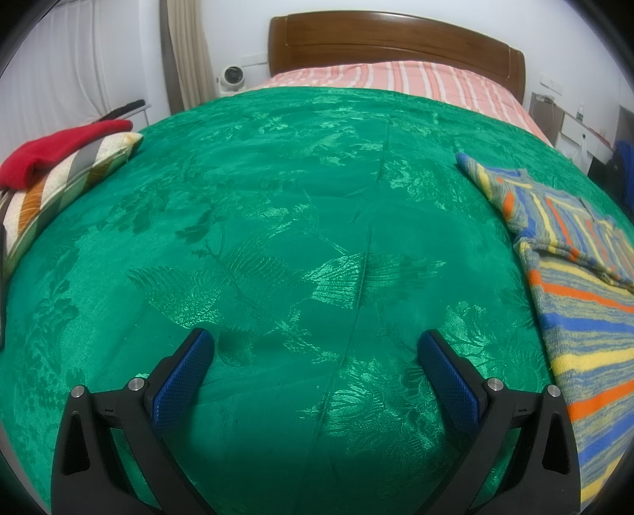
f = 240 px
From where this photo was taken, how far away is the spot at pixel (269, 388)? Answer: The depth is 0.09 meters.
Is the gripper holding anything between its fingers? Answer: No, there is nothing between the gripper's fingers.
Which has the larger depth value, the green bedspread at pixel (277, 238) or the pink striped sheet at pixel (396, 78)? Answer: I'd go with the pink striped sheet.
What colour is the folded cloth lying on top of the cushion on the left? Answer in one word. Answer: Red
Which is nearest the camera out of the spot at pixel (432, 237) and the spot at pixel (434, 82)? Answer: The spot at pixel (432, 237) is closer to the camera.
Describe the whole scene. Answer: A robot gripper with two open fingers is in front of a bed in a room with white walls. The bed has a shiny, leaf-patterned cover and a wooden headboard, with a striped cushion on one side and a multicoloured striped cloth on the other. Curtains hang to the left in the background, and a small cabinet or desk stands to the right.
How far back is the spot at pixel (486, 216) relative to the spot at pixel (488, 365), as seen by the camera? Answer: Close to 0.08 meters.
